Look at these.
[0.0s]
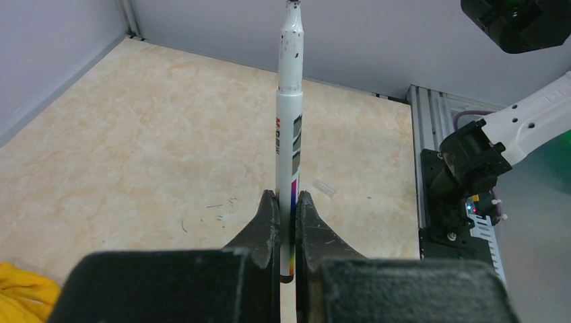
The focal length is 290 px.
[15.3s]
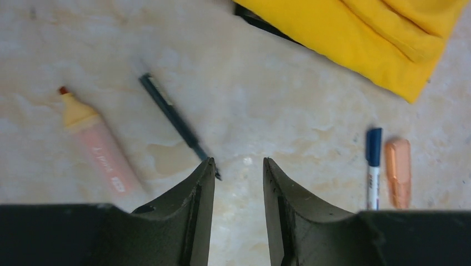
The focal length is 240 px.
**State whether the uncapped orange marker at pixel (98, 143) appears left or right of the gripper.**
Pretty sure it's left.

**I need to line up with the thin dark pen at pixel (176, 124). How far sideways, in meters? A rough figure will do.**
0.05 m left, roughly.

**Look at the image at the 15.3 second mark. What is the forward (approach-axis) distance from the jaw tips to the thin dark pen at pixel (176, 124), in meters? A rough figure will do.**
Looks like 0.05 m.

